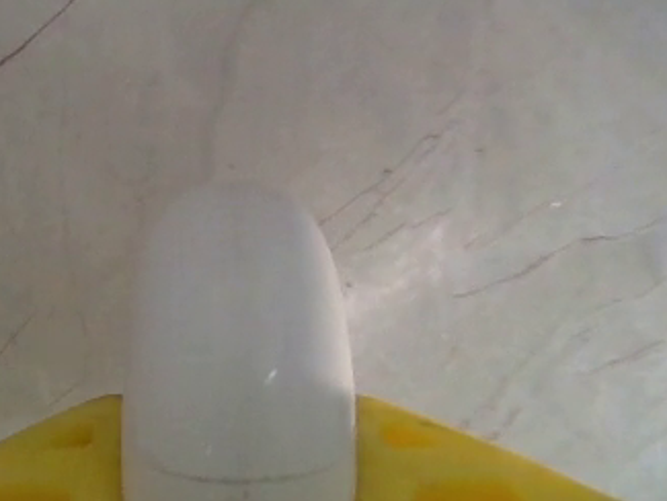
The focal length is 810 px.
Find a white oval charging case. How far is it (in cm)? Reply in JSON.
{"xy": [241, 364], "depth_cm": 6.5}
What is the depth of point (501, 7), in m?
0.131
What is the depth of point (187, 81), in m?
0.115
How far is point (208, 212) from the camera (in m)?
0.078
